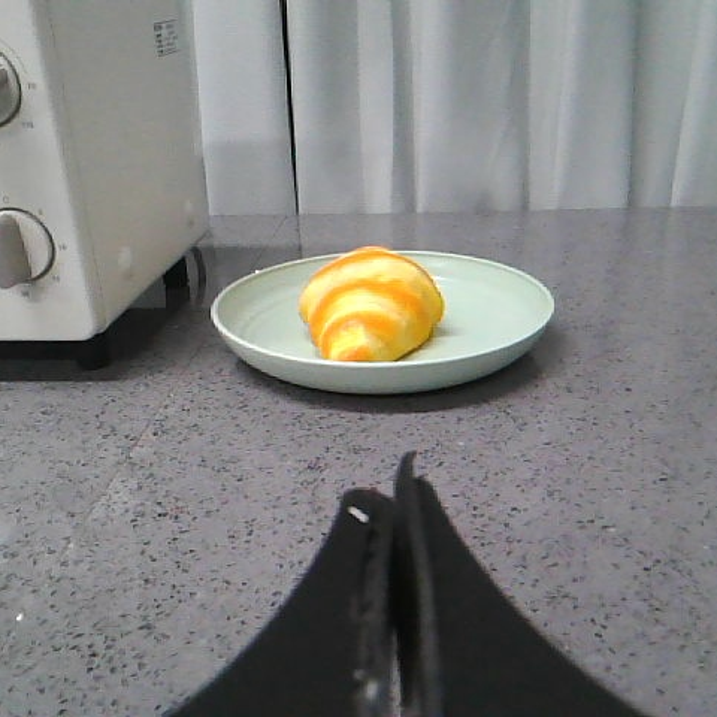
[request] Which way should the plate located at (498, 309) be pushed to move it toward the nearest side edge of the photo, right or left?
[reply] right
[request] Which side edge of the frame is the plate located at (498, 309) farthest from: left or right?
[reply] left
